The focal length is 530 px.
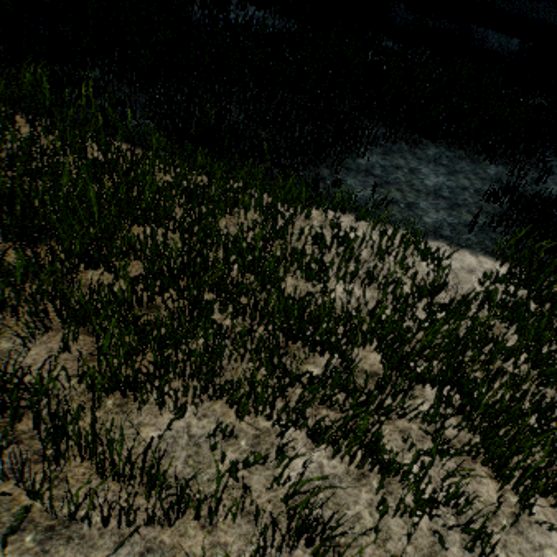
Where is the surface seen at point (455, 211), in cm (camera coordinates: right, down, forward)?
(239, -88, 695)

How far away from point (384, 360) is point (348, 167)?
3.53m

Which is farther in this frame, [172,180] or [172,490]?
[172,180]

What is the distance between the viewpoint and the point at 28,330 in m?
3.99

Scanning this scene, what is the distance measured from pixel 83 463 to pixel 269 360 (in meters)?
1.56

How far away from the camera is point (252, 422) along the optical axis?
3937 millimetres

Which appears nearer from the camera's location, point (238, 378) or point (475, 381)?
point (238, 378)

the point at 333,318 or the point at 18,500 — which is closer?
the point at 18,500

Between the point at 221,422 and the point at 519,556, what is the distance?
2.29m

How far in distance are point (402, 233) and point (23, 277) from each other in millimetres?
3835

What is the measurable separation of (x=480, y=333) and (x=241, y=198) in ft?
9.06

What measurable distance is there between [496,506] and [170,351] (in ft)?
9.02

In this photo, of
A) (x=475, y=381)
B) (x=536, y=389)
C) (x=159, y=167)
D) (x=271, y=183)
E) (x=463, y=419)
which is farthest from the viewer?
(x=271, y=183)

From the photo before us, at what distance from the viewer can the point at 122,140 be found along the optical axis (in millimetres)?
6548

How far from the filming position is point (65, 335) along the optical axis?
3.98 metres

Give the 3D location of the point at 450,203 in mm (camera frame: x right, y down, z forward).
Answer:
(2370, -1004, 7099)

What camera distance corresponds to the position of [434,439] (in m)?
3.85

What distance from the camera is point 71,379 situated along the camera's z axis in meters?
3.71

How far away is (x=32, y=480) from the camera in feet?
10.9

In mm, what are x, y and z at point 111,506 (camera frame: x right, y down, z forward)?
(-953, 1324, 3054)

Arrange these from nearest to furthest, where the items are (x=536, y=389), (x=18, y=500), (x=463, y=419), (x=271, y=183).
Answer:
1. (x=18, y=500)
2. (x=463, y=419)
3. (x=536, y=389)
4. (x=271, y=183)

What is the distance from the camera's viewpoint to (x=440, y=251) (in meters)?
6.18

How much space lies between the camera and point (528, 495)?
3.72 m
